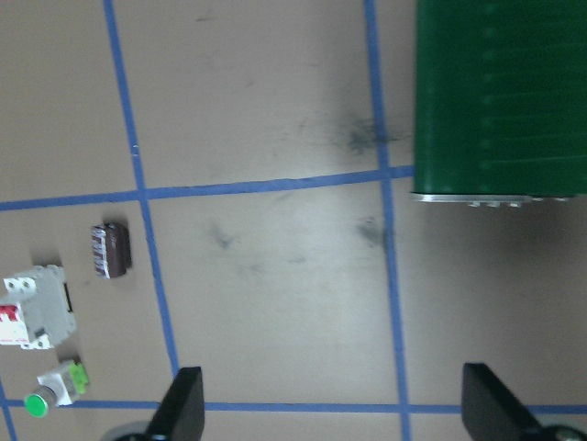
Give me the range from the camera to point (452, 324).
40.4 centimetres
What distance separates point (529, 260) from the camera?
38.1 centimetres
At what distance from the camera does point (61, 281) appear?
46.1 centimetres
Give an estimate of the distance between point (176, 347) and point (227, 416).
9.5 centimetres
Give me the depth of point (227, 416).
46.7 centimetres
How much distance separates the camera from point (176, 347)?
46.0 centimetres
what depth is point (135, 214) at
43.6 centimetres
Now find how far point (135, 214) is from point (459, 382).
36.6 centimetres
